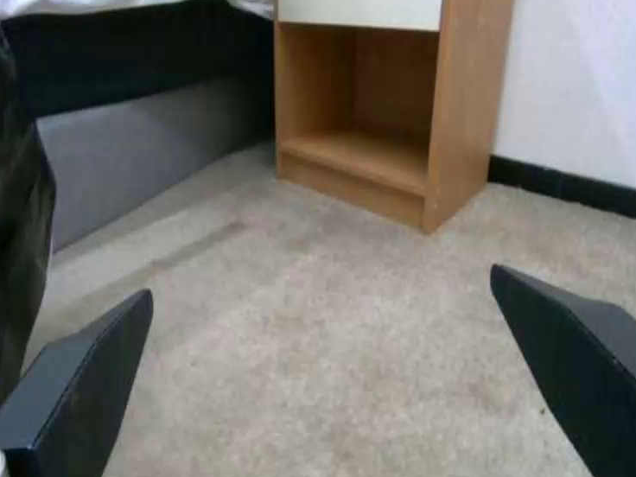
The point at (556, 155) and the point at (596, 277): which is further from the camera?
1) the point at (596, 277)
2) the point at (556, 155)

2

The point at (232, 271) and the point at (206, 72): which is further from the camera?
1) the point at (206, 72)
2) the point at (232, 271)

1

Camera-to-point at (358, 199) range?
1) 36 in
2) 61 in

1

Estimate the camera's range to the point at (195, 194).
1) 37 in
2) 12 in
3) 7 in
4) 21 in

1

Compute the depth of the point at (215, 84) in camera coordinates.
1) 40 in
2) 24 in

1

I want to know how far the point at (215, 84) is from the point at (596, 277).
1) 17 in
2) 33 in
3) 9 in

2

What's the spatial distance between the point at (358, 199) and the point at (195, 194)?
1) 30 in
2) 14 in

2

